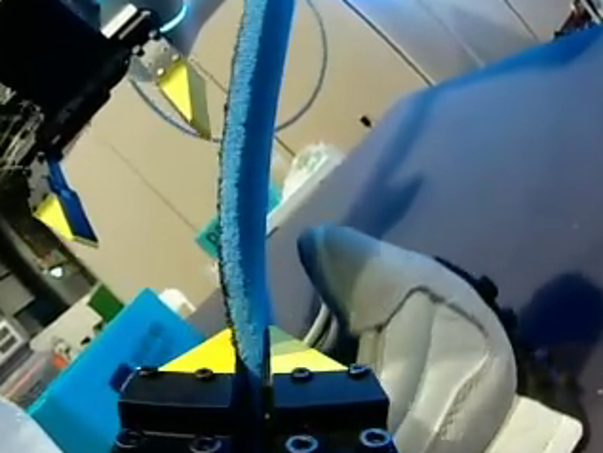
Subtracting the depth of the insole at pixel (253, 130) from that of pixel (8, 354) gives 2.242 m.
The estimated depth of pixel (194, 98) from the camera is 0.218 m.
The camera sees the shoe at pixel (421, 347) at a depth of 0.103 m.
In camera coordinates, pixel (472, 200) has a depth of 0.319 m.
